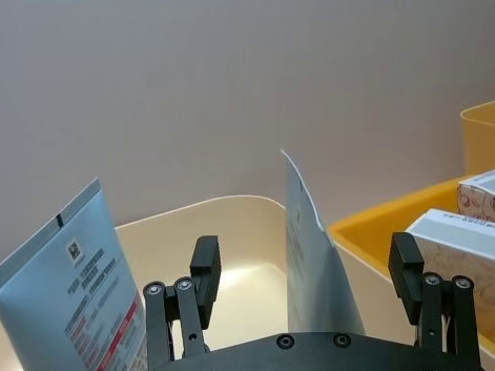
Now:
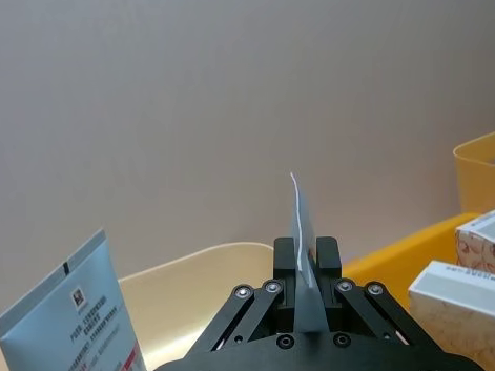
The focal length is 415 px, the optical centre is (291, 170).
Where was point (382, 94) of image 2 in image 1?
[392, 51]
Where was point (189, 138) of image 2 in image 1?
[196, 85]
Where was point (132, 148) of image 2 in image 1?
[139, 93]
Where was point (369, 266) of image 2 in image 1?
[369, 218]
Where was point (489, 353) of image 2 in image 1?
[479, 294]
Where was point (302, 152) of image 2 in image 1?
[308, 107]
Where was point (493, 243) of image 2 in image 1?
[493, 196]
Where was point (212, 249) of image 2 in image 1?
[216, 198]
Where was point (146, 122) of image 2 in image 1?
[153, 67]
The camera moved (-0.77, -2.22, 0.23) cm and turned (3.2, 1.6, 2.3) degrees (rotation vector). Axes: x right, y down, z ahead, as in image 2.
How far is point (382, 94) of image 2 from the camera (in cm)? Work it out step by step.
Same point in image 1: (392, 51)
Lens distortion: small
Corrected for the turn = (392, 51) rotated by (-3.2, -1.6, -2.3) degrees = (374, 73)
Disparity in y = 73 - 94 = -21 px
Pixels from centre = 73 - 170 = -97 px
Depth = (focal length * move down - pixels from centre * move ahead) / disparity = (415 * (-2.22) - (-97) * 0.23) / (-21) = (-921.3 - (-22.31)) / (-21) = -898.99 / (-21) = 42.8 cm
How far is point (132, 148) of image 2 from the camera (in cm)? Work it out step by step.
Same point in image 1: (139, 93)
Lens distortion: small
Corrected for the turn = (139, 93) rotated by (-3.2, -1.6, -2.3) degrees = (125, 122)
Disparity in y = 122 - 148 = -26 px
Pixels from centre = 122 - 170 = -48 px
Depth = (focal length * move down - pixels from centre * move ahead) / disparity = (415 * (-2.22) - (-48) * 0.23) / (-26) = (-921.3 - (-11.04)) / (-26) = -910.26 / (-26) = 35.0 cm
